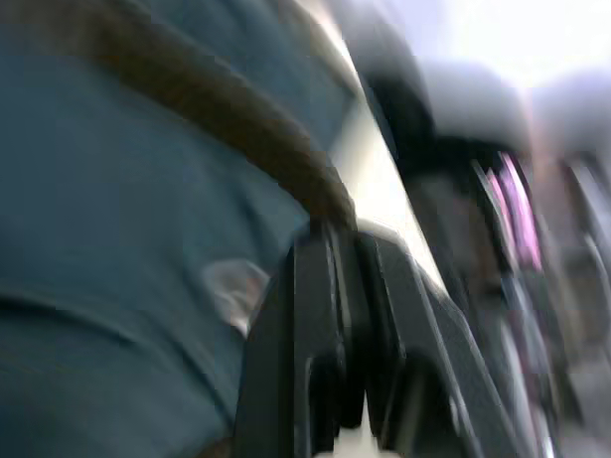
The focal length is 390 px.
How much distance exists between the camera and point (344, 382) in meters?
0.059

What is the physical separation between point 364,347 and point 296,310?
12 millimetres

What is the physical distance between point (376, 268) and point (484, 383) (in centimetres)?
2.4

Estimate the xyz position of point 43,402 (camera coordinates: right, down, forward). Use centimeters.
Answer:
(-9.7, 6.4, 14.4)

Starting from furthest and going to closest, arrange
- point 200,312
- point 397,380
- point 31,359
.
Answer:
point 200,312, point 31,359, point 397,380

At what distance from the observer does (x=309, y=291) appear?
0.210 feet

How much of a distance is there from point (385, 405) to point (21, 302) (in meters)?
0.144

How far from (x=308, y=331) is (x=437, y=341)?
20 millimetres

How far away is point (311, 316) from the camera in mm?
60

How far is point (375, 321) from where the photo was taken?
62 millimetres

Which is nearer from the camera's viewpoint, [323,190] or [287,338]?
[287,338]

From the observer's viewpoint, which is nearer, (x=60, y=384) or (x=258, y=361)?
(x=258, y=361)

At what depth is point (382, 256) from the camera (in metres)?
0.070

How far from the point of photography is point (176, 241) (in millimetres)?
192

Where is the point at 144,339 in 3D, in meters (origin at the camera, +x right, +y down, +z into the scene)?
(-0.070, 0.048, 0.171)

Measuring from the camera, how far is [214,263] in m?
0.207

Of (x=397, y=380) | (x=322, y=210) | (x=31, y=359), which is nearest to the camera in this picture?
(x=397, y=380)

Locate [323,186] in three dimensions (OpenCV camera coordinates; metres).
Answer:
(0.004, -0.009, 0.085)

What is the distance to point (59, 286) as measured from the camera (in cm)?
15.2

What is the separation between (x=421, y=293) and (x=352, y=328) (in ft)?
0.045

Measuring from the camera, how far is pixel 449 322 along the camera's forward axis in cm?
6.3

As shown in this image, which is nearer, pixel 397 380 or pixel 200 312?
pixel 397 380
